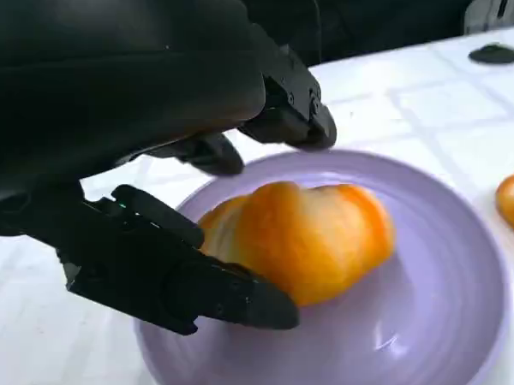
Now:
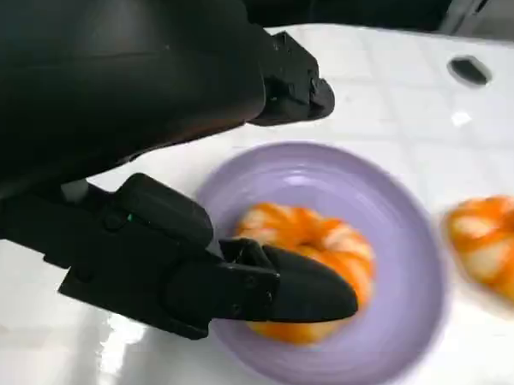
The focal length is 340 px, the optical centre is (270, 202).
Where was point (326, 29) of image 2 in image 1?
[327, 67]
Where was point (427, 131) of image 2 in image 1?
[452, 118]
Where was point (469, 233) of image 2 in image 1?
out of view
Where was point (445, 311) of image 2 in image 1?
[506, 301]
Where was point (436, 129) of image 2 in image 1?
[464, 114]
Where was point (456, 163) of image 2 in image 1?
[498, 139]
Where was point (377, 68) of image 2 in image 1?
[384, 81]
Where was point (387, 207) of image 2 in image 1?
[406, 196]
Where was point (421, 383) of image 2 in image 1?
out of view
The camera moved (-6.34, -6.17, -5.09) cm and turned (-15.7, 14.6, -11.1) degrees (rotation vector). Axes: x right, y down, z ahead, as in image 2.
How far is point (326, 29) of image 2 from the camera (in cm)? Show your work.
Same point in image 1: (327, 67)
Lens distortion: small
With the camera's turn undone = (327, 67) rotated by (15.7, -14.6, 11.1) degrees = (280, -45)
Shift in y = -45 − 29 = -74 px
Pixels from centre = -45 − 202 = -247 px
Depth = (focal length × move down − pixels from centre × move ahead) / shift = (340 × (-6.17) − (-247) × (-5.09)) / (-74) = (-2097.8 − 1257.23) / (-74) = -3355.03 / (-74) = 45.3 cm
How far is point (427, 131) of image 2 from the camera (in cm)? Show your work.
Same point in image 1: (452, 118)
Lens distortion: small
With the camera's turn undone = (452, 118) rotated by (15.7, -14.6, 11.1) degrees = (384, 55)
Shift in y = 55 − 131 = -76 px
Pixels from centre = 55 − 202 = -147 px
Depth = (focal length × move down − pixels from centre × move ahead) / shift = (340 × (-6.17) − (-147) × (-5.09)) / (-76) = (-2097.8 − 748.23) / (-76) = -2846.03 / (-76) = 37.4 cm
